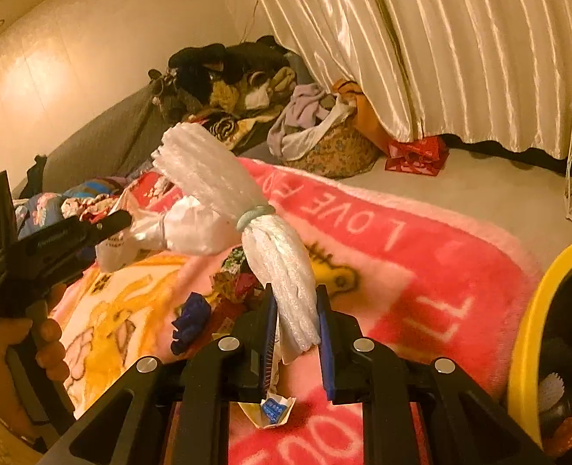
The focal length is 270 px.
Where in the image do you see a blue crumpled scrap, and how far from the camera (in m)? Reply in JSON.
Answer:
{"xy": [191, 319], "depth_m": 0.252}

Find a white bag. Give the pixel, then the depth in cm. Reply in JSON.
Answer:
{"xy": [193, 229], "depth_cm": 20.2}

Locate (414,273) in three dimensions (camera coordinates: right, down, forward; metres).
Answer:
(0.131, 0.043, 0.249)

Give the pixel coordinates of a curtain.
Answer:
(472, 28)

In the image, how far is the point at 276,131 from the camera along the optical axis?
4.799ft

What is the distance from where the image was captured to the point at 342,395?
6.6 cm

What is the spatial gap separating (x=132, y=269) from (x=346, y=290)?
472 millimetres

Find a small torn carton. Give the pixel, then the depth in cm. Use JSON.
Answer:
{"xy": [272, 412], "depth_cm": 17.8}

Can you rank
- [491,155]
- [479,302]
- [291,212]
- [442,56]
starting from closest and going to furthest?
[479,302], [291,212], [442,56], [491,155]

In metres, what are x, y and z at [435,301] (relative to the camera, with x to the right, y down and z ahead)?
(0.138, 0.065, 0.215)

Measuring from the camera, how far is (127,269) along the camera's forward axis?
1.727 ft

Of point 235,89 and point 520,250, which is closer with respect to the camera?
point 520,250

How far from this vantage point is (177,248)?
211 mm

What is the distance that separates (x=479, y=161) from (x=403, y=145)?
0.437 metres

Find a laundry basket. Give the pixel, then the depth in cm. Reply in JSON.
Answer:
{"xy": [333, 150], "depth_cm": 135.7}

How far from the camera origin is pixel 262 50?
1.574 metres

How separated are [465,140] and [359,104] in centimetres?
59.6

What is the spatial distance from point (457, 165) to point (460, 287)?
1252mm

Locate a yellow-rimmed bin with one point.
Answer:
(528, 333)

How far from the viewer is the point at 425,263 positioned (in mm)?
249

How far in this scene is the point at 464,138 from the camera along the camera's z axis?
1088 mm

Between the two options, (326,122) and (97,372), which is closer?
(97,372)

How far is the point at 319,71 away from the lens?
1.562m
